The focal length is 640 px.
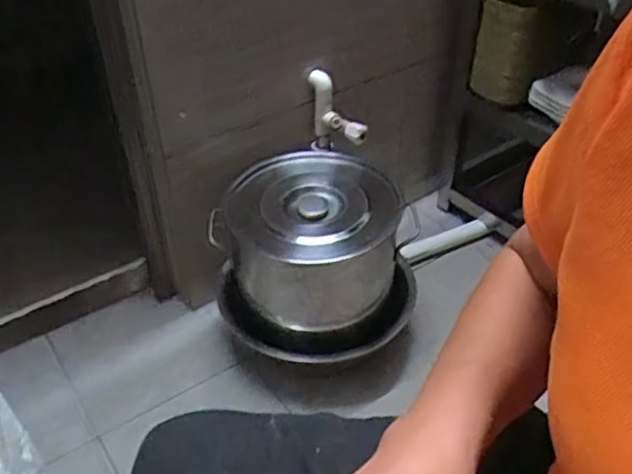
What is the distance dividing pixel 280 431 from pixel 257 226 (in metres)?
0.716

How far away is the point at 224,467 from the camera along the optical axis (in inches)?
19.40

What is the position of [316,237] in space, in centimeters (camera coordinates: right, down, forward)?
(0.2, 0.0, 108.6)

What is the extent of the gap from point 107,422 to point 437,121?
3.391ft

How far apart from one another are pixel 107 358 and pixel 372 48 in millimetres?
848

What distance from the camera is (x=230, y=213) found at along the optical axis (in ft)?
3.872

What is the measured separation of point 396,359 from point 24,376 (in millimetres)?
741

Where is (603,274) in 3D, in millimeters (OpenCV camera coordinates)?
(118, 16, 263)

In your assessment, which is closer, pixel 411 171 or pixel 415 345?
pixel 415 345

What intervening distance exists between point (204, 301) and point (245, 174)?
405mm

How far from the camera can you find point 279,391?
4.144ft

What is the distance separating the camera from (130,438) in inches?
45.20

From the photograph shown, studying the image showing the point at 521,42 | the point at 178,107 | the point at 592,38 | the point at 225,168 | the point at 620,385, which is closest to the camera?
the point at 620,385

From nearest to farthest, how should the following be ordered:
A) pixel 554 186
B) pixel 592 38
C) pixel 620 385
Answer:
pixel 620 385, pixel 554 186, pixel 592 38

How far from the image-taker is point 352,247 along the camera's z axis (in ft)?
3.446

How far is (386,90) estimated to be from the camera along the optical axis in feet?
4.710

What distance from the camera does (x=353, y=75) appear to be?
4.370 ft

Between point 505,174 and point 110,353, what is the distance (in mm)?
1101

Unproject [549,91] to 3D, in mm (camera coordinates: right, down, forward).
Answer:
(490, -306, 1343)

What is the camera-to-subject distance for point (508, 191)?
67.88 inches

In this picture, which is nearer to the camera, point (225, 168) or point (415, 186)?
point (225, 168)

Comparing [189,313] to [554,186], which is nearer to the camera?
[554,186]

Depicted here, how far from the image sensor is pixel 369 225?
42.97 inches
